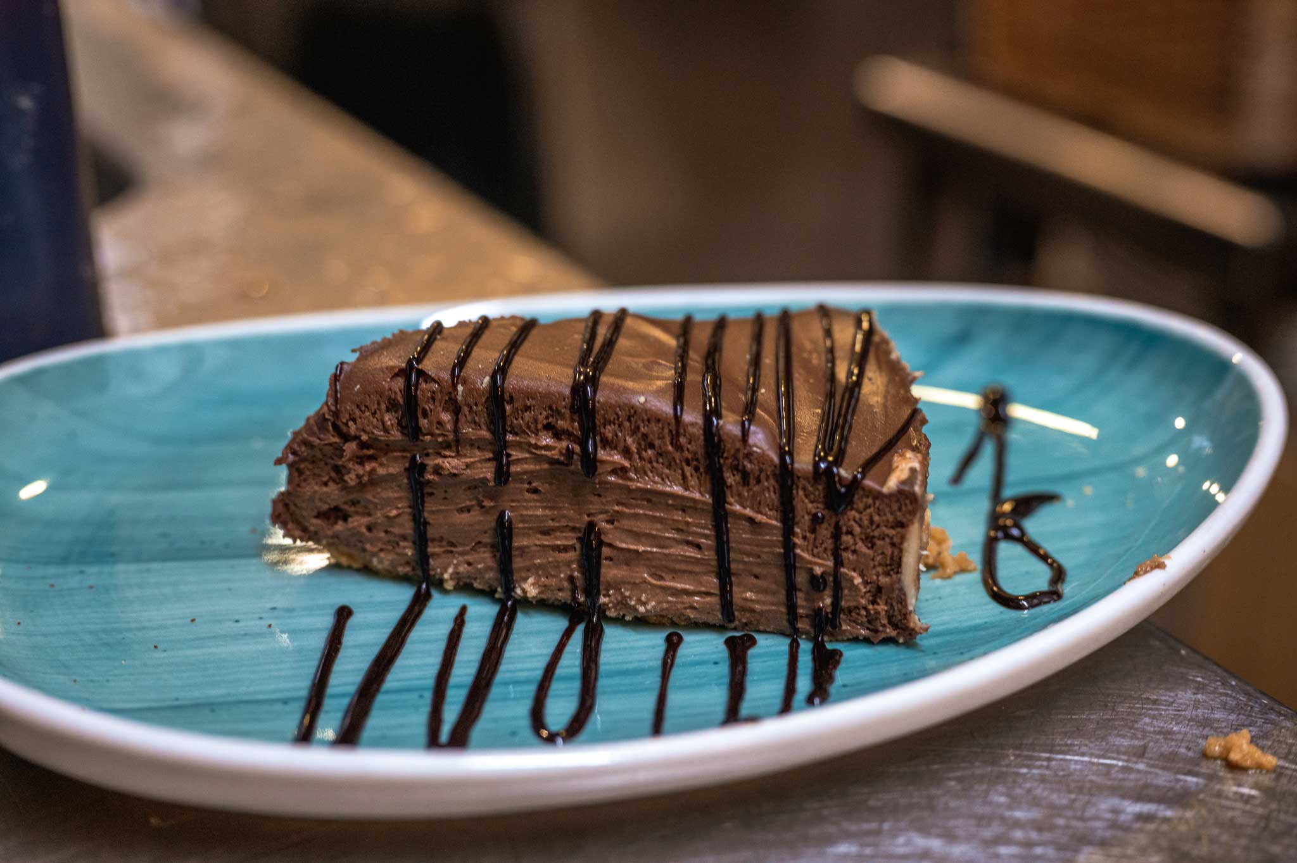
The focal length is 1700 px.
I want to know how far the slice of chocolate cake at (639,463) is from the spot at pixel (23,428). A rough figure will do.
0.13m.
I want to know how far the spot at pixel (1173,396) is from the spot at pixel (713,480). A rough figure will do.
0.11m.
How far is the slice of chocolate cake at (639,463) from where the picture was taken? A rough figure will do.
0.31m.
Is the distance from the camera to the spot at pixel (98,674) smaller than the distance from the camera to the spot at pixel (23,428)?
Yes.
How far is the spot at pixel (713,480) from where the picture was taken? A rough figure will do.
0.31m.
